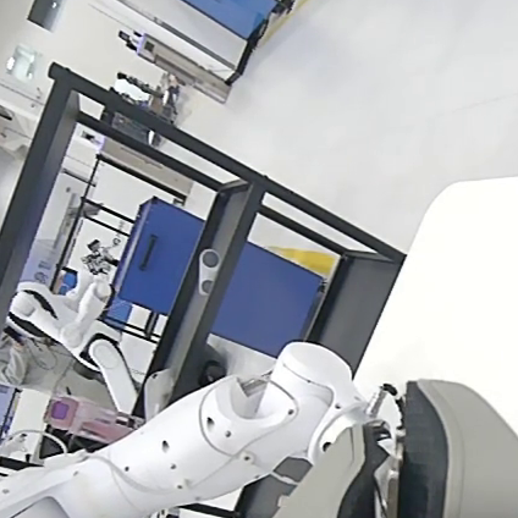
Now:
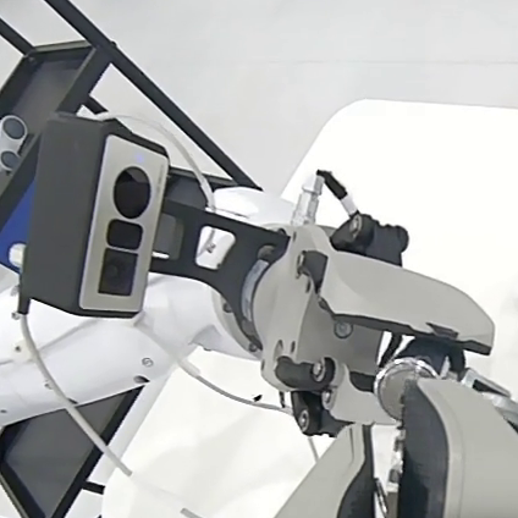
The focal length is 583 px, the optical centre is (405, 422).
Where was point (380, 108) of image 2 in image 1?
[467, 190]
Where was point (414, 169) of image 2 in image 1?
[493, 250]
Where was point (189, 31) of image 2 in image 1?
[374, 103]
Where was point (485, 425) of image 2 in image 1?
moved
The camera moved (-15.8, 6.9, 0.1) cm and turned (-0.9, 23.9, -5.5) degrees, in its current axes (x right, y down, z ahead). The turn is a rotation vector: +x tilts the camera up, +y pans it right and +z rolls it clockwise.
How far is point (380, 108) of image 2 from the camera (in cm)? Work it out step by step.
Same point in image 1: (467, 190)
Lens distortion: too large to triangulate
Depth: about 67.1 cm
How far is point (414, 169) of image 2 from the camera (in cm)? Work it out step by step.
Same point in image 1: (493, 250)
Lens distortion: small
Corrected for the turn = (493, 250) rotated by (0.9, -23.9, 5.5) degrees = (263, 234)
Shift in x = 263 - 414 = -151 px
Pixels from centre = 263 - 405 = -142 px
Depth = (focal length * move right - pixels from centre * move ahead) / shift = (583 * (-15.8) - (-142) * 0.1) / (-151) = (-9211.4 - (-14.2)) / (-151) = -9197.2 / (-151) = 60.9 cm
